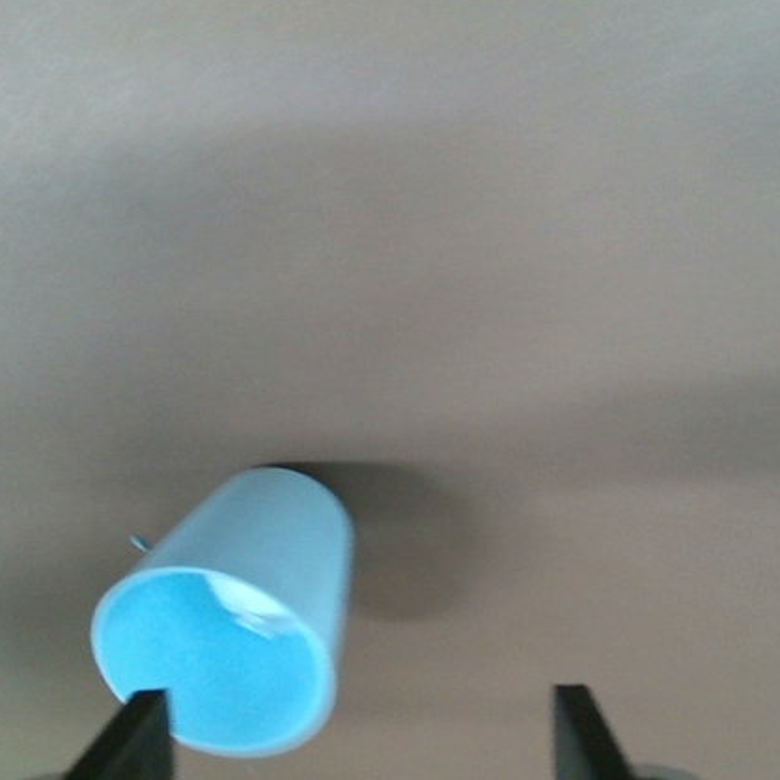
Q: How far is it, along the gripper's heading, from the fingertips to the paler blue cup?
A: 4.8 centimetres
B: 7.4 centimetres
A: B
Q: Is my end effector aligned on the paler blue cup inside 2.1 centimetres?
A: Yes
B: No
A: B
